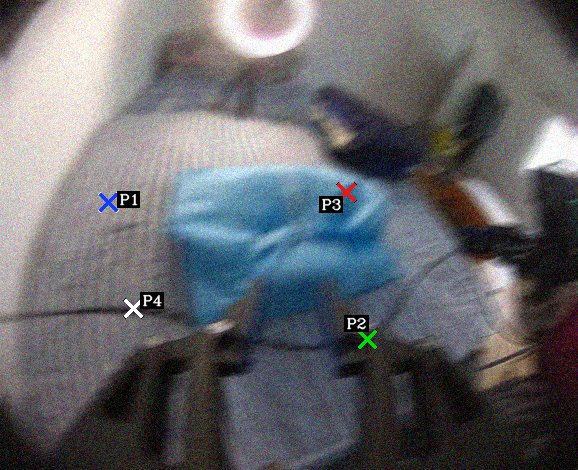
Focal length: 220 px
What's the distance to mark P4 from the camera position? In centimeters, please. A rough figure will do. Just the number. 20
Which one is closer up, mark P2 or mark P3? mark P2
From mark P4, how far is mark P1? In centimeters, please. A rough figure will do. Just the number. 19
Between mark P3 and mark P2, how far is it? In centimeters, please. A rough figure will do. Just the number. 28
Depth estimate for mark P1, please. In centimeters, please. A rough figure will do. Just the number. 27
